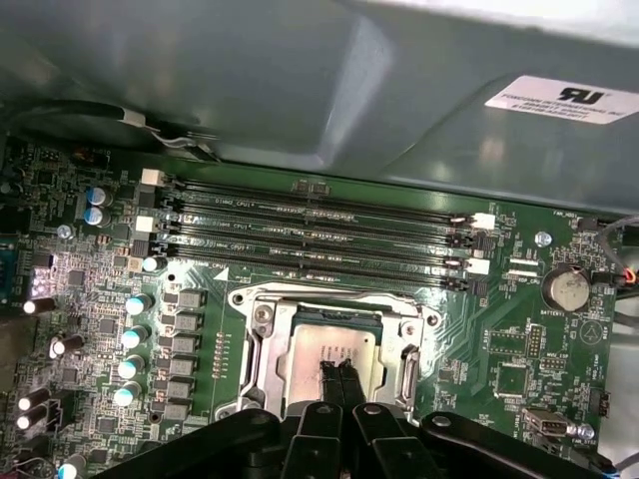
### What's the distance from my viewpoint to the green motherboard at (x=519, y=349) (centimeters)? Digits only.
20.0

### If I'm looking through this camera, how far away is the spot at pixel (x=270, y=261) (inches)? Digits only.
7.5

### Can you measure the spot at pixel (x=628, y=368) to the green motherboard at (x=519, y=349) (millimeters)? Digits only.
76

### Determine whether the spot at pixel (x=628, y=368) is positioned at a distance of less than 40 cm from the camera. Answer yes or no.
Yes.

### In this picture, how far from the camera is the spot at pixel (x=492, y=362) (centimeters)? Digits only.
19.9

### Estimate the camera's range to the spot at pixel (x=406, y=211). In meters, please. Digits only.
0.193

